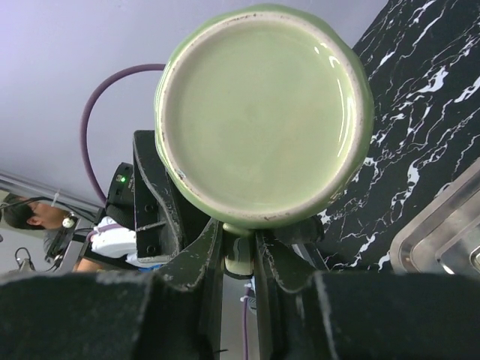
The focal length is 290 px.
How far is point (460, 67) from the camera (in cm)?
38.0
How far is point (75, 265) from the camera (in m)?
0.644
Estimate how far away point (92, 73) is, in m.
0.571
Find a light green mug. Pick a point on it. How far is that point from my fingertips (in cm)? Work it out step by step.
Where the fingertips would meet: at (239, 221), depth ≈ 14.9 cm
Light green mug: at (264, 101), depth ≈ 9.7 cm
Forward = object depth - fingertip depth = 9.7 - 14.9 = -5.2 cm
Right of the fingertips ≈ 0.9 cm
Down from the fingertips ≈ -4.6 cm
Distance = sqrt(forward^2 + right^2 + down^2) = sqrt((-5.2)^2 + 0.9^2 + (-4.6)^2) = 7.0 cm
